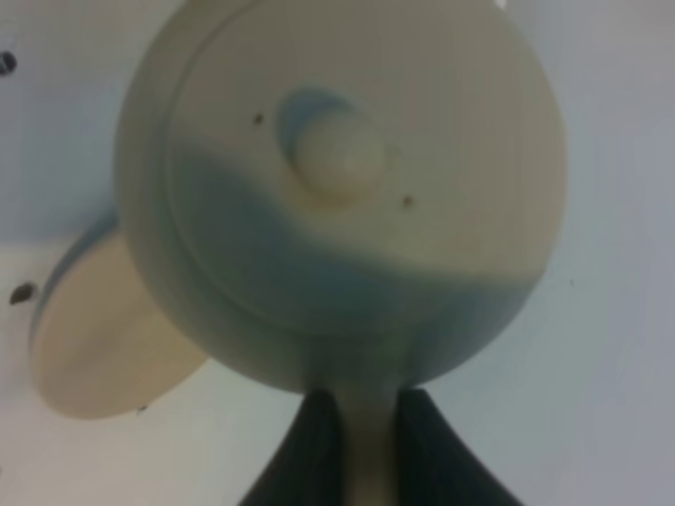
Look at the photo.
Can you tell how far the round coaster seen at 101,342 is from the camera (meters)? 0.254 m.
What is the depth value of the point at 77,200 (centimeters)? 22.1 cm.
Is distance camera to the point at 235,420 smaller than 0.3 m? Nope.
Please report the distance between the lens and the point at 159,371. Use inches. 11.6 in.
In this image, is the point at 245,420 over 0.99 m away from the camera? Nope.
